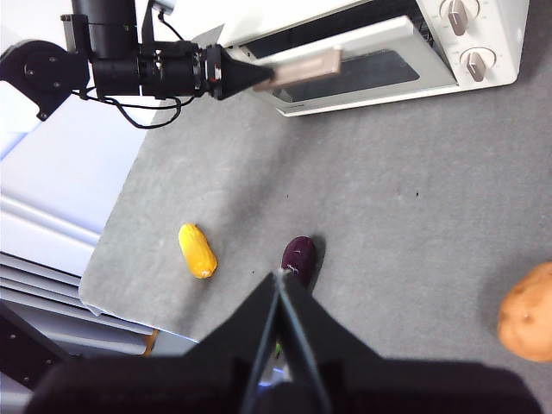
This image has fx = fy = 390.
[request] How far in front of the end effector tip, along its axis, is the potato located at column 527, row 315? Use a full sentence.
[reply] Along where the gripper points, the separation between its tips and the potato located at column 527, row 315 is 16.1 centimeters.
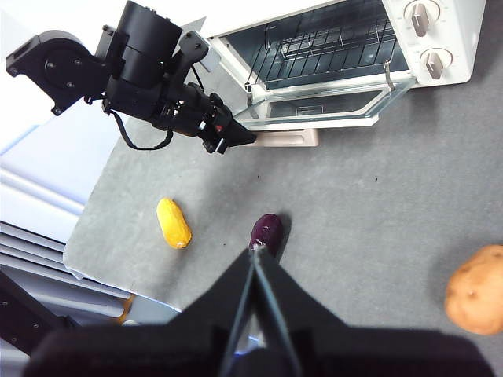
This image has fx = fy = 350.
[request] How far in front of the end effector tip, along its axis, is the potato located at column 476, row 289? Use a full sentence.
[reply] Along where the gripper points, the separation between its tips and the potato located at column 476, row 289 is 16.2 centimeters.
